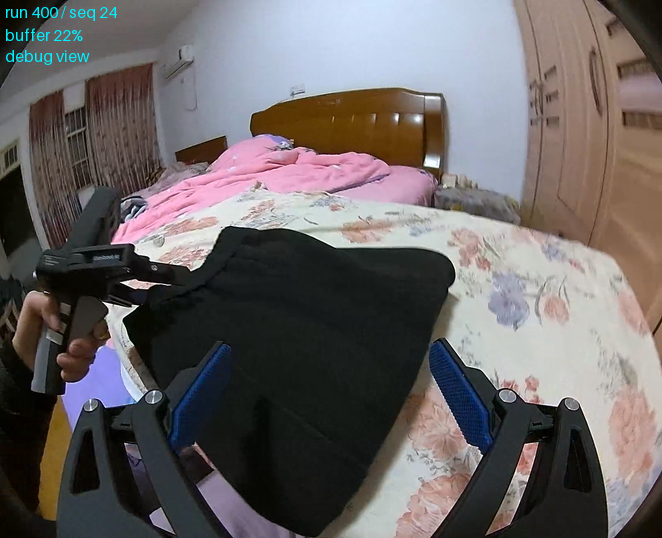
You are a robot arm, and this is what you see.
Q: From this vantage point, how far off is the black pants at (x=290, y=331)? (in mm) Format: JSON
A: {"value_mm": 199}
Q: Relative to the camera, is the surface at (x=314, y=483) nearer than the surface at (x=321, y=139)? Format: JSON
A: {"value": true}
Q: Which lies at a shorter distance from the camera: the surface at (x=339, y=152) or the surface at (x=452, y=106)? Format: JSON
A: {"value": "surface at (x=452, y=106)"}
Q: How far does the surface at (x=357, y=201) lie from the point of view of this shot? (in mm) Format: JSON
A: {"value_mm": 614}
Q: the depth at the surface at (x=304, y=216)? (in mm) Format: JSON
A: {"value_mm": 560}
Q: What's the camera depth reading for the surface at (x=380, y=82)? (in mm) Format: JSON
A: {"value_mm": 1475}
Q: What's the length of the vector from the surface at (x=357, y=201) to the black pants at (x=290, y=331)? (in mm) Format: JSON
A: {"value_mm": 483}
